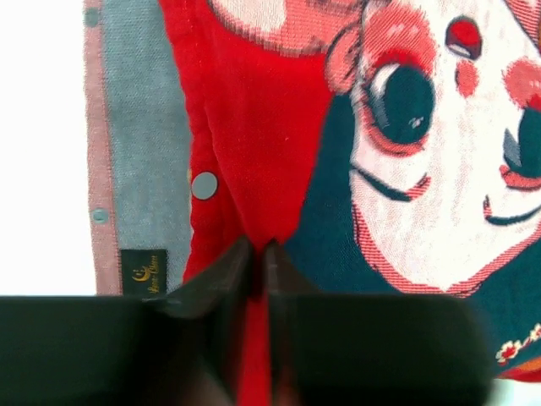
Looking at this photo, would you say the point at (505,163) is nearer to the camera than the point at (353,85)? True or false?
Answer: False.
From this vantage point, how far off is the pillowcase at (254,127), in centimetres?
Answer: 15.3
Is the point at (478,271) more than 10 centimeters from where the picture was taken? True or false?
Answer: True.
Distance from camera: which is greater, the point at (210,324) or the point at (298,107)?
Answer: point at (298,107)
